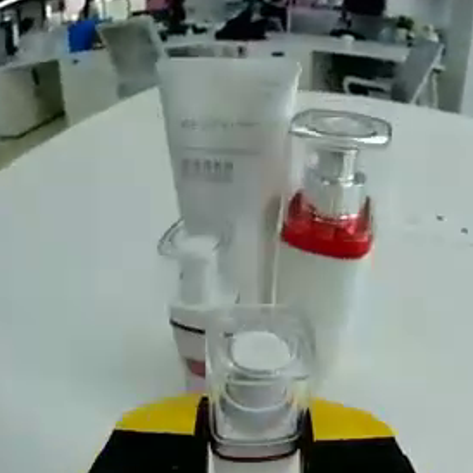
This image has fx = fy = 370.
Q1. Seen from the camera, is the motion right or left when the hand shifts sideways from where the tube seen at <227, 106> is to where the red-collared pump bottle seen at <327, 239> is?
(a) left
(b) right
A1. (b)

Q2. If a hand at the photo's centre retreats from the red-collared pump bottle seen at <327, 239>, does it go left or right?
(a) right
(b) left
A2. (b)

